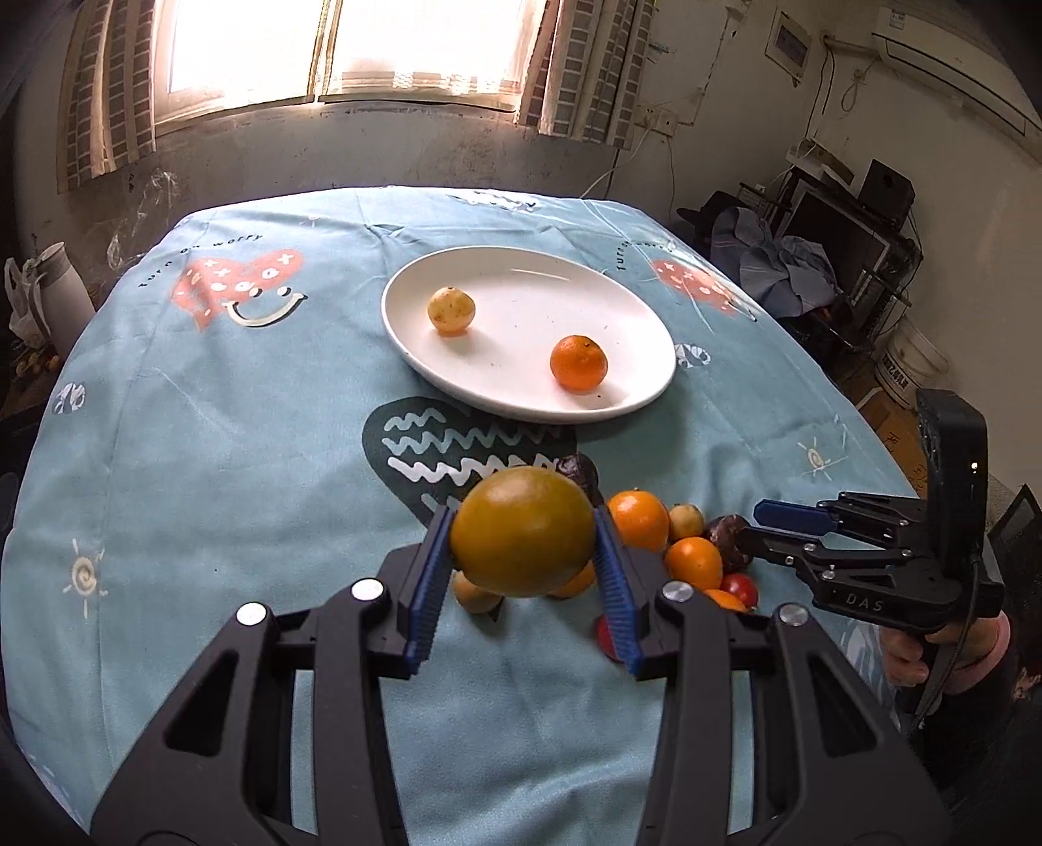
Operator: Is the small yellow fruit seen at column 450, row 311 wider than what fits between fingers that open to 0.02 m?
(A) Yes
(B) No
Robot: A
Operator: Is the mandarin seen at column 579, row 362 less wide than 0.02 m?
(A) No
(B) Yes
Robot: A
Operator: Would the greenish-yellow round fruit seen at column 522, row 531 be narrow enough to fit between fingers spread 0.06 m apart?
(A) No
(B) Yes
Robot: B
